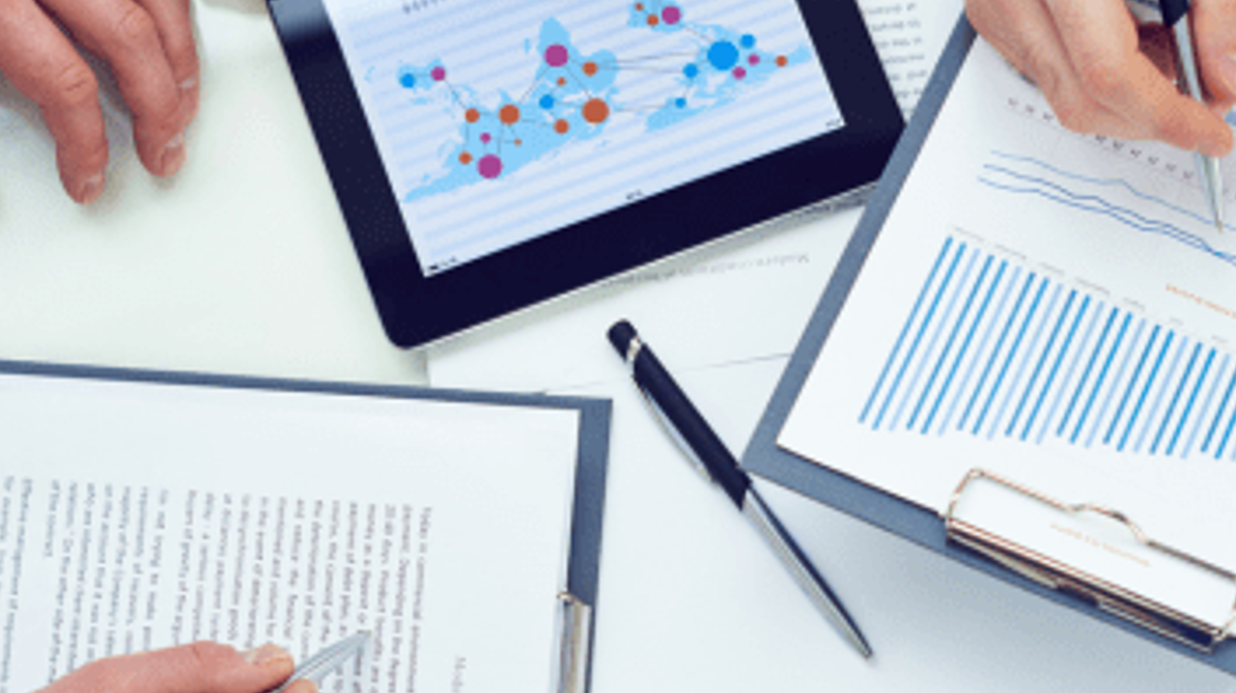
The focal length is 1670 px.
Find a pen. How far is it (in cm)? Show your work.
Position in the image: (726, 474)
Endpoints: (610, 327), (870, 656)
Apparent size = √((870 − 610)² + (656 − 327)²) = 419 px
Actual size ≈ 14.6 cm
Distance from the camera = focal length × actual size ÷ apparent size = 1670 × 14.6 ÷ 419 = 58.2 cm
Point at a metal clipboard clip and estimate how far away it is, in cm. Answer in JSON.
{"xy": [1104, 568], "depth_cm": 50.7}
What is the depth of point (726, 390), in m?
0.596
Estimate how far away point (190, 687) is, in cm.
52.2
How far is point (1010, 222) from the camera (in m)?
0.551
